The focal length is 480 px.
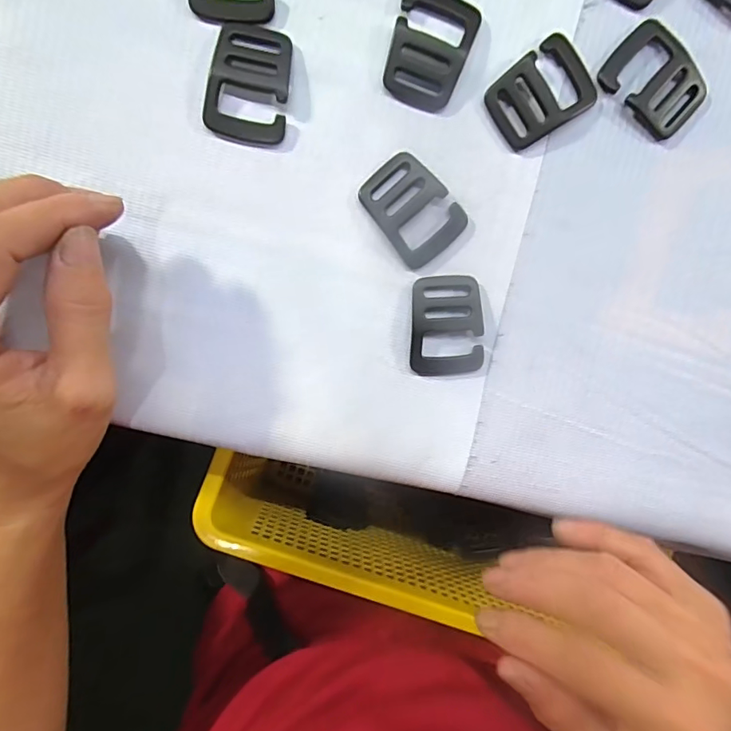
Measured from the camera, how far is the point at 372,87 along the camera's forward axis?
19.8 cm

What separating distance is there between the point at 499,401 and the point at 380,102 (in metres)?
0.139

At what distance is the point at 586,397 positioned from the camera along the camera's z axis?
0.224 metres

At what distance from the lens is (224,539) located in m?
0.291

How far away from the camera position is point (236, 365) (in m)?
0.213

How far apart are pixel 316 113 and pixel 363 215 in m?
0.045

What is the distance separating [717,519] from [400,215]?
0.711 feet

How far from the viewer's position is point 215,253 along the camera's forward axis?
0.205 meters

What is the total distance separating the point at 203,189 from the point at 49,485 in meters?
0.132

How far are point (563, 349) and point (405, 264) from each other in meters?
0.083

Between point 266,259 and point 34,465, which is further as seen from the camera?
point 266,259

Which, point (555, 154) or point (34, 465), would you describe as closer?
point (34, 465)

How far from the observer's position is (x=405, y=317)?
21.3 cm

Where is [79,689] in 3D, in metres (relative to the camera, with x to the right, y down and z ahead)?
(-0.287, 0.325, 0.481)

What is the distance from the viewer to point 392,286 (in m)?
0.211

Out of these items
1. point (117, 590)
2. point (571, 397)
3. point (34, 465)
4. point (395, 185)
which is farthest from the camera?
point (117, 590)

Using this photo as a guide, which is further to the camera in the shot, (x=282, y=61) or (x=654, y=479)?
(x=654, y=479)

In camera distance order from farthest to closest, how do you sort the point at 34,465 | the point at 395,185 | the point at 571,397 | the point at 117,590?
the point at 117,590 → the point at 571,397 → the point at 395,185 → the point at 34,465

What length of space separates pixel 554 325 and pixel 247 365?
0.140 metres

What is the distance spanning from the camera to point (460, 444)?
223 mm

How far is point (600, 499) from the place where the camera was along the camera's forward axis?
231mm

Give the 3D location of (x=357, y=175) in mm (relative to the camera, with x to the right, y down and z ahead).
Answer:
(-4, -81, 204)

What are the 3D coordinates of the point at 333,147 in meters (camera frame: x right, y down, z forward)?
(-0.014, -0.092, 0.202)
